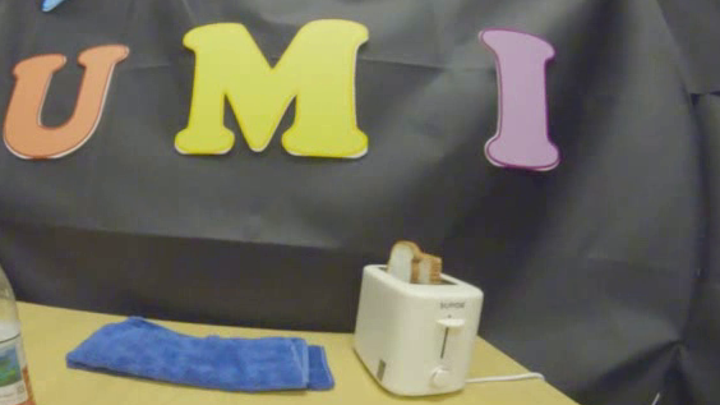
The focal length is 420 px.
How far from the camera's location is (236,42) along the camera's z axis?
76.6 centimetres

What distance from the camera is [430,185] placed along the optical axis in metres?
0.747

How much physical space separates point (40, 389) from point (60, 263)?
46.5cm

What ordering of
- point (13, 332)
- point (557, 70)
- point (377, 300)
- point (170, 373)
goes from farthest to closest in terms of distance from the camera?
point (557, 70)
point (377, 300)
point (170, 373)
point (13, 332)

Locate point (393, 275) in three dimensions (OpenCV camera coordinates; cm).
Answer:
(5.5, 12.5, 64.9)

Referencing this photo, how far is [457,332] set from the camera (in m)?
0.504

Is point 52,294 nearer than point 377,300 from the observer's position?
No

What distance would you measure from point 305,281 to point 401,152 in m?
0.317

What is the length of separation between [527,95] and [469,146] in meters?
0.171

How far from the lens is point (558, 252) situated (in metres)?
0.744

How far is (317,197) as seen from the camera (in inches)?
29.53

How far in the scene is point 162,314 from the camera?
2.478ft

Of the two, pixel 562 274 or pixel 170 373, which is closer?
pixel 170 373

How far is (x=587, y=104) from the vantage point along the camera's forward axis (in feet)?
2.384

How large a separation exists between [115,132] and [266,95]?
1.049 ft

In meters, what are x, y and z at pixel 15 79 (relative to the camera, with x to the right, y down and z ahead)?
(-0.785, -0.405, 0.740)

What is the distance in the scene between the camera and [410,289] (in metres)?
0.526

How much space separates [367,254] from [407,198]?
135 mm

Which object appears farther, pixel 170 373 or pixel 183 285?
pixel 183 285

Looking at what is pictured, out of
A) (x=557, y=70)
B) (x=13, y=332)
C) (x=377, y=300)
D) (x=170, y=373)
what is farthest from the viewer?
(x=557, y=70)

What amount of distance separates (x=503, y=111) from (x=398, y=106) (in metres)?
0.192

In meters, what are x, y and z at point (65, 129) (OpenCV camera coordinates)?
(-0.606, -0.215, 0.739)

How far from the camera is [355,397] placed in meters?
0.498
